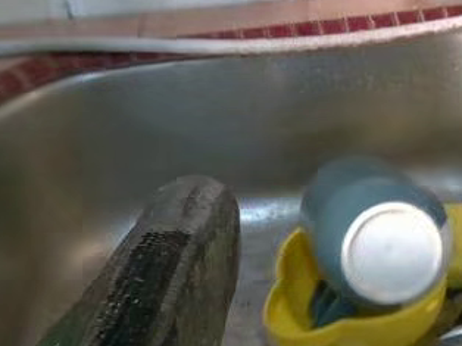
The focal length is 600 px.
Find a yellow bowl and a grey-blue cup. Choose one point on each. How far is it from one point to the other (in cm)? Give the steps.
Yellow bowl: at (358, 337), depth ≈ 33.0 cm
Grey-blue cup: at (378, 231), depth ≈ 30.7 cm
Difference across the image ≈ 6.2 cm
Depth difference = 33.0 - 30.7 = 2.3 cm
Distance = sqrt(difference across the image^2 + depth difference^2) = sqrt(6.2^2 + 2.3^2) = 6.6 cm
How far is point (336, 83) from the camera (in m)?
0.426
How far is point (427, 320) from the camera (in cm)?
34.0
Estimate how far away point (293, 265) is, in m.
0.364
